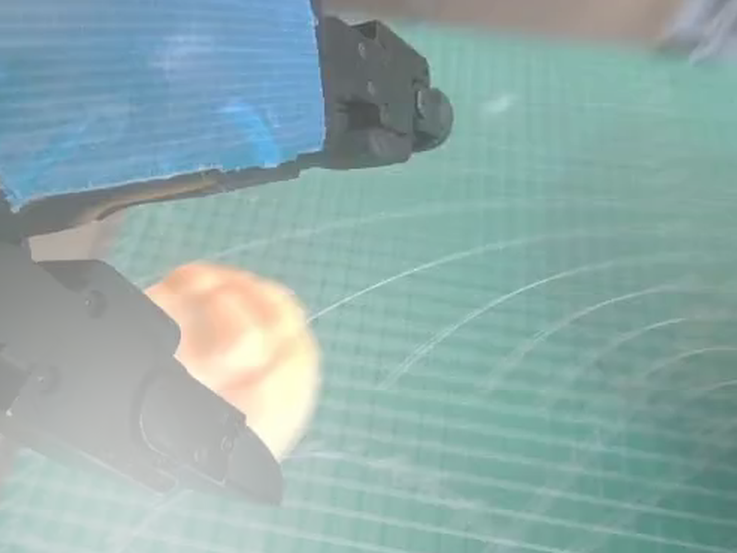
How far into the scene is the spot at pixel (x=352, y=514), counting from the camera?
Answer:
approximately 20.8 cm
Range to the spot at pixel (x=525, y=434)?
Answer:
approximately 22.5 cm
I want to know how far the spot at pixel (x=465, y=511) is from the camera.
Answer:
approximately 21.1 cm
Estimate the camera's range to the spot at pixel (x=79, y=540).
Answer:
approximately 20.1 cm
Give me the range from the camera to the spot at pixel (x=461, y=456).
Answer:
approximately 22.0 cm
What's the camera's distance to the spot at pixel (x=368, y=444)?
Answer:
approximately 22.1 cm
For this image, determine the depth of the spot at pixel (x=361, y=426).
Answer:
approximately 22.4 cm
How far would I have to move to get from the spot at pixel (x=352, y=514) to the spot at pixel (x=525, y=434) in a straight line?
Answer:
approximately 7.1 cm
